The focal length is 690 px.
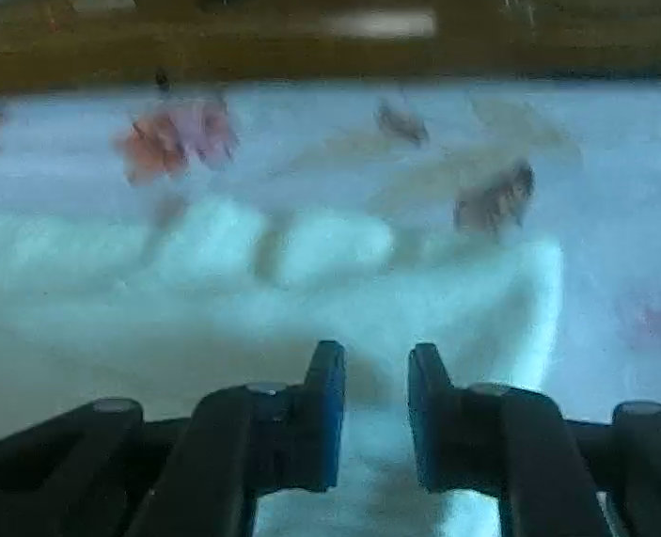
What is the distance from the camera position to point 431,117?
0.296 m

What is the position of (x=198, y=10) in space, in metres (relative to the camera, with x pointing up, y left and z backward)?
(0.269, 0.142, -0.706)

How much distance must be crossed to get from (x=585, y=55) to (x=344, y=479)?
0.492 meters

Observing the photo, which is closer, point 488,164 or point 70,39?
point 488,164

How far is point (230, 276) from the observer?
0.230 m

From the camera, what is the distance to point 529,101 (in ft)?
0.979

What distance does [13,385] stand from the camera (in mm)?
205

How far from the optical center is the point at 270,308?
0.213 metres

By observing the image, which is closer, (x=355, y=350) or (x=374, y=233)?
(x=355, y=350)

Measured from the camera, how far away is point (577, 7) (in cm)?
59.0

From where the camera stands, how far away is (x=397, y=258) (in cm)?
22.4

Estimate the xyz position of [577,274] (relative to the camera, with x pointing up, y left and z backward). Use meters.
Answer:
(-0.003, -0.077, -0.212)

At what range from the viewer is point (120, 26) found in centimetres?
73.4

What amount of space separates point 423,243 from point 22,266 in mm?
152

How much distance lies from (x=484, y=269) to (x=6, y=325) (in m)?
0.161

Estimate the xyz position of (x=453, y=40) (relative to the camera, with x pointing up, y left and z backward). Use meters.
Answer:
(0.195, -0.105, -0.582)

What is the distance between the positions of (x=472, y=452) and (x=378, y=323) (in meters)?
0.103

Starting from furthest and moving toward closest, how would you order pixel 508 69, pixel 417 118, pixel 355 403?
pixel 508 69 > pixel 417 118 > pixel 355 403

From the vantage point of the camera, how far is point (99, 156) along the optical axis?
0.314 meters

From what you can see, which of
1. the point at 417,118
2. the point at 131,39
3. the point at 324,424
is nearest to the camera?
the point at 324,424

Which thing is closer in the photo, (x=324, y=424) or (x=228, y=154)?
(x=324, y=424)

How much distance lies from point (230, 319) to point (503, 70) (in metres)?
0.449

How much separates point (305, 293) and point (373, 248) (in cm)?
2.9
